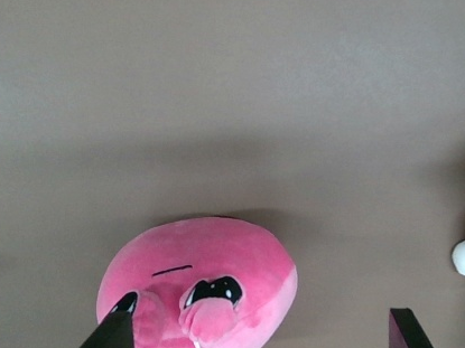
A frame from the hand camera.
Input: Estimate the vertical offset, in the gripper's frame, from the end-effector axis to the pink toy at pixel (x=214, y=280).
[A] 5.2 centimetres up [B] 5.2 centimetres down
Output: [B] 5.2 centimetres down
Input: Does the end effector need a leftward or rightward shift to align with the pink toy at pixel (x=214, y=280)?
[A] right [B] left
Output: [B] left
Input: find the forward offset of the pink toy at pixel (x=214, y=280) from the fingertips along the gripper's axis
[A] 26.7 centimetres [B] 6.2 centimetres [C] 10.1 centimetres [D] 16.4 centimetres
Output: [D] 16.4 centimetres
